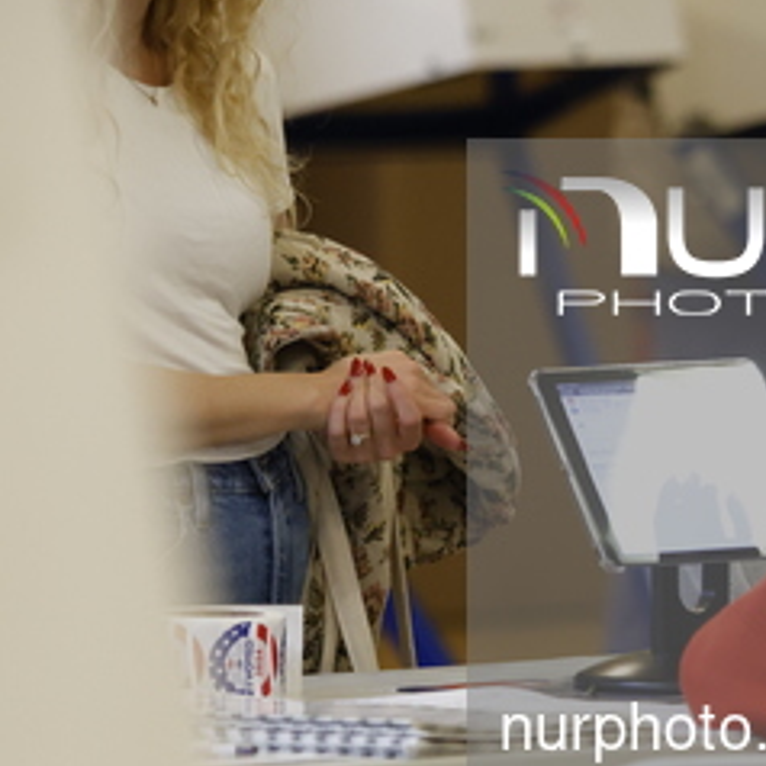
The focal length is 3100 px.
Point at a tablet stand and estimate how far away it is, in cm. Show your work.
Pixel: (664, 635)
Opposite edges: (609, 696), (725, 561)
Apparent size = √((725 − 609)² + (696 − 561)²) = 178 px
Physical size ≈ 16.8 cm
Distance = focal length × physical size / apparent size = 3100 × 16.8 / 178 = 292.6 cm
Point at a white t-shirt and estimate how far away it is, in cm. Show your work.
Pixel: (188, 242)
Opposite edges: (159, 91), (226, 458)
Apparent size = √((226 − 159)² + (458 − 91)²) = 373 px
Physical size ≈ 36.9 cm
Distance = focal length × physical size / apparent size = 3100 × 36.9 / 373 = 306.7 cm
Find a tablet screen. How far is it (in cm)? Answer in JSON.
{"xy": [674, 458], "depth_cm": 286.3}
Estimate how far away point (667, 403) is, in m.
2.830
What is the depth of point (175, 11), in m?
3.204
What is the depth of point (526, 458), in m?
2.968
